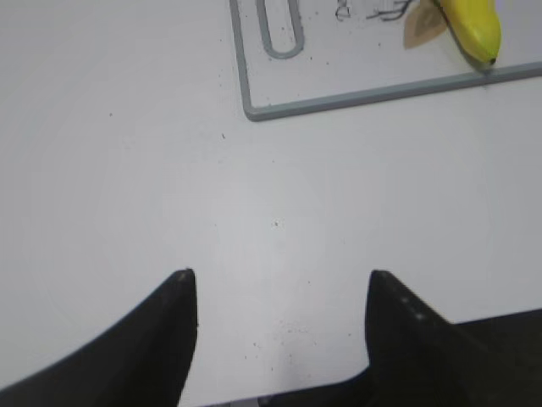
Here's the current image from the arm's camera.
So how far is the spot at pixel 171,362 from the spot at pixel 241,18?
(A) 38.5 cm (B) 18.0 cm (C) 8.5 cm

(A)

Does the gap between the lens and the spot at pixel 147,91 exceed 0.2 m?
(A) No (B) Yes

(B)

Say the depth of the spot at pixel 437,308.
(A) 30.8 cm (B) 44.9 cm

(A)

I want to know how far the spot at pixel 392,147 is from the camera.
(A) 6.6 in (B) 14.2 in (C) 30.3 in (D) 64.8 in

(B)

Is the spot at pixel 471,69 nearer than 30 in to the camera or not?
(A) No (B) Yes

(B)

